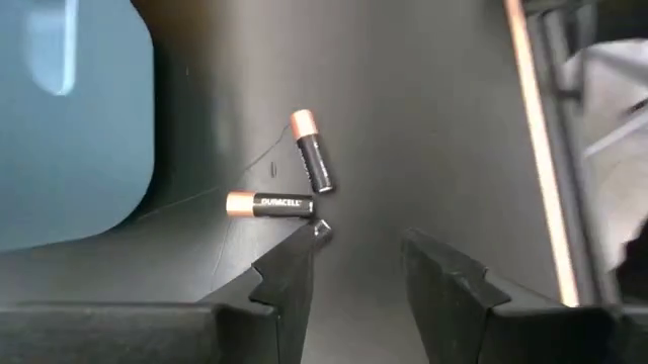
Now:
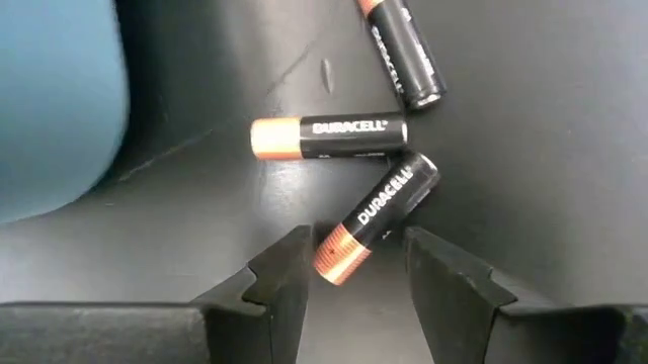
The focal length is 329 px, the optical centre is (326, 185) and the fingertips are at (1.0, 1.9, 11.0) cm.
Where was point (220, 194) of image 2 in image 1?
[200, 235]
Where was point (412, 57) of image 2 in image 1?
[317, 166]
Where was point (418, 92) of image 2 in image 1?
[319, 184]
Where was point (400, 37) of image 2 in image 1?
[312, 155]
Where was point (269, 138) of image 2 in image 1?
[236, 202]
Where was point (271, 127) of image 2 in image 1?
[238, 197]
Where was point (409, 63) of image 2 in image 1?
[316, 169]
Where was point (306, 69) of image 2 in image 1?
[262, 165]
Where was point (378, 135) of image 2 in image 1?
[297, 207]
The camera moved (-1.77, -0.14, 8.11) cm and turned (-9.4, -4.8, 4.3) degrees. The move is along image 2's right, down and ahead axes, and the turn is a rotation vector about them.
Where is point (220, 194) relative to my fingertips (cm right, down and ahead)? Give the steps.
Same point in image 1: (200, 235)
Lens distortion: small
Without the rotation = (200, 235) rotated by (9.4, 4.8, -4.3) degrees = (234, 188)
Parallax in x = 234 − 220 = 14 px
Pixels from centre = 234 − 326 = -92 px
Depth = (focal length × move right − pixels from centre × move ahead) ÷ parallax = (329 × (-1.77) − (-92) × 8.11) ÷ 14 = (-582.33 − (-746.12)) ÷ 14 = 163.79 ÷ 14 = 11.7 cm
Right of the camera = (x − centre x) × depth ÷ focal length = (220 − 326) × 11.7 ÷ 329 = -3.8 cm
Down from the camera = (y − centre y) × depth ÷ focal length = (194 − 185) × 11.7 ÷ 329 = 0.3 cm
From the fingertips = (right, down, depth) − fingertips = (-3.8, 0.3, 11.7) − (1.0, 1.9, 11.0) = (-4.8, -1.6, 0.7) cm
Between the fingers? maybe
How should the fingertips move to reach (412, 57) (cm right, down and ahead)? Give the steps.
Same point in image 1: (317, 166)
Lens distortion: small
Without the rotation = (317, 166) rotated by (9.4, 4.8, -4.3) degrees = (341, 111)
Parallax in x = 341 − 412 = -71 px
Pixels from centre = 341 − 326 = 15 px
Depth = (focal length × move right − pixels from centre × move ahead) ÷ parallax = (329 × (-1.77) − 15 × 8.11) ÷ (-71) = (-582.33 − 121.65) ÷ (-71) = -703.98 ÷ (-71) = 9.9 cm
Right of the camera = (x − centre x) × depth ÷ focal length = (412 − 326) × 9.9 ÷ 329 = 2.6 cm
Down from the camera = (y − centre y) × depth ÷ focal length = (57 − 185) × 9.9 ÷ 329 = -3.9 cm
From the fingertips = (right, down, depth) − fingertips = (2.6, -3.9, 9.9) − (1.0, 1.9, 11.0) = (1.6, -5.8, -1.1) cm
Between the fingers? no
